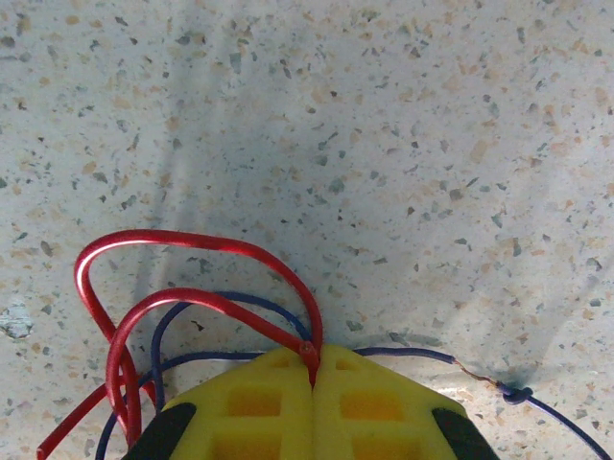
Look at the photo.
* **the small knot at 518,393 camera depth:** 99 millimetres
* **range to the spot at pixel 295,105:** 85 millimetres
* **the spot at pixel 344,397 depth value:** 70 millimetres
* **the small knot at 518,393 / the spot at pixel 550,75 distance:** 81 millimetres
